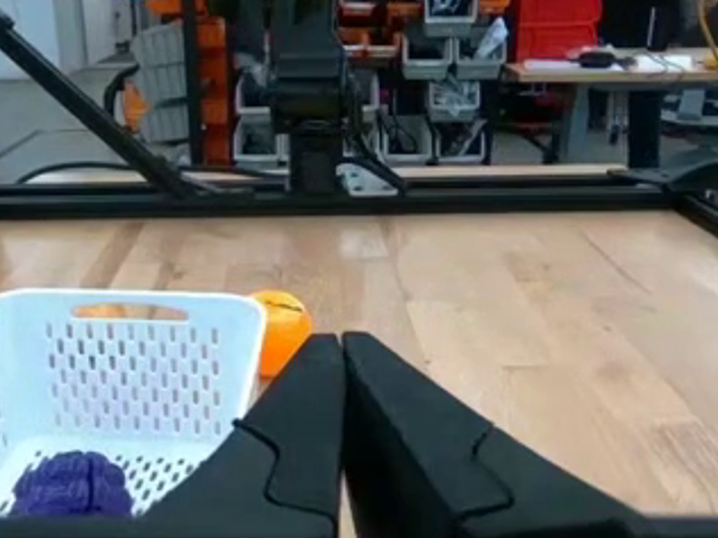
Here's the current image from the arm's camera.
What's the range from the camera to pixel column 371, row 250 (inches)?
Around 25.8 inches.

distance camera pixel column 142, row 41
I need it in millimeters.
The camera is 2621 millimeters from pixel column 142, row 41.

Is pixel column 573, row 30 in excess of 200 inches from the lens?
nope

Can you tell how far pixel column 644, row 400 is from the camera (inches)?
Roughly 17.5 inches from the viewpoint.

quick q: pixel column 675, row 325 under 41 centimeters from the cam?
nope

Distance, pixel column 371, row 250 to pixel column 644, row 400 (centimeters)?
Around 27.6 centimeters.

